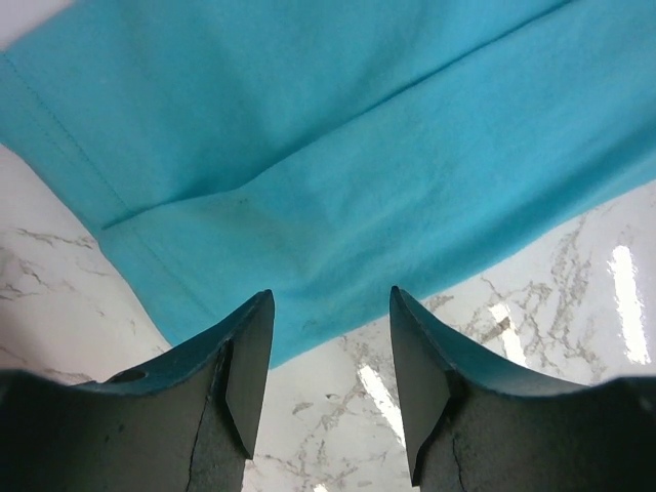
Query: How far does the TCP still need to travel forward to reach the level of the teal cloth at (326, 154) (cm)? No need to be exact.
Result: 7 cm
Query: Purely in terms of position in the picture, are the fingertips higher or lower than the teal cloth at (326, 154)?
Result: lower
